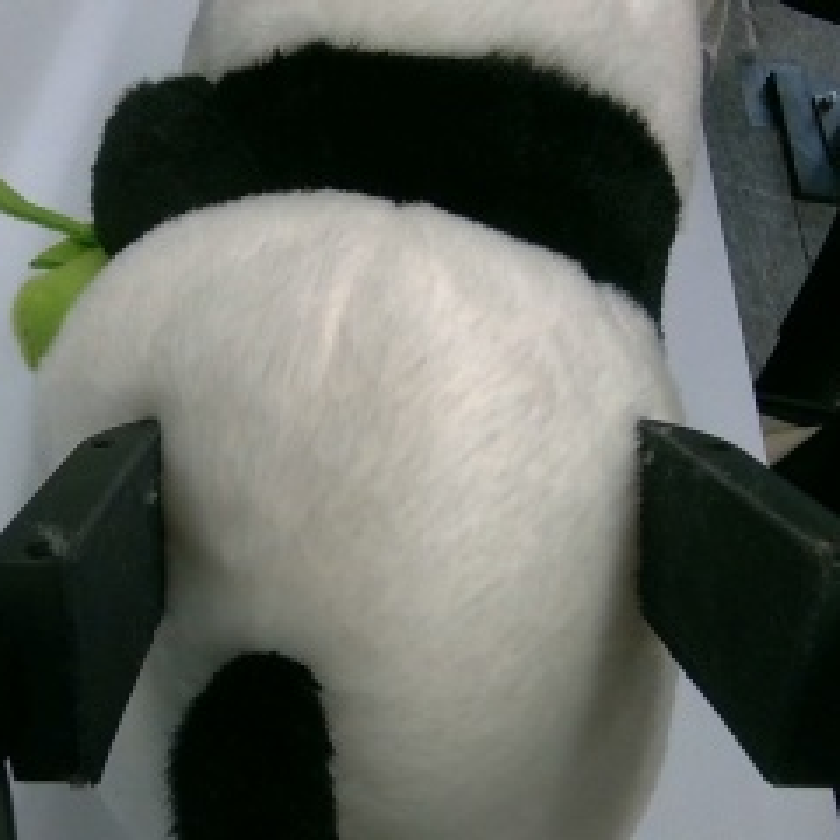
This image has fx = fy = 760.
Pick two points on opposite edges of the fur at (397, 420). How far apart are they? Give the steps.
Real size ~ 7.5 cm
Endpoints: (40, 420), (635, 420)
Size in pixels = 635 - 40 = 595 px
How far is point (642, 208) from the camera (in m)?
0.124
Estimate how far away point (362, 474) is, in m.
0.076
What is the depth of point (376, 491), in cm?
7.6
